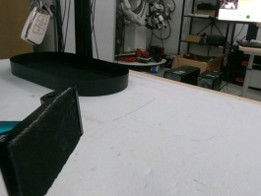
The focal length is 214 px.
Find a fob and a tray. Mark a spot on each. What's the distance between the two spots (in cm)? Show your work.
Fob: at (35, 24), depth ≈ 37.7 cm
Tray: at (69, 73), depth ≈ 50.3 cm
Gap in the image plane ≈ 8.0 cm
Depth gap = 50.3 − 37.7 = 12.6 cm
Straight-line distance = √(gap in the image plane² + depth gap²) = √(8.0² + 12.6²) = 14.9 cm
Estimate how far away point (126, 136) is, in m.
0.268
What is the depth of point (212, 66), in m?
2.576
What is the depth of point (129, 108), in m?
0.344
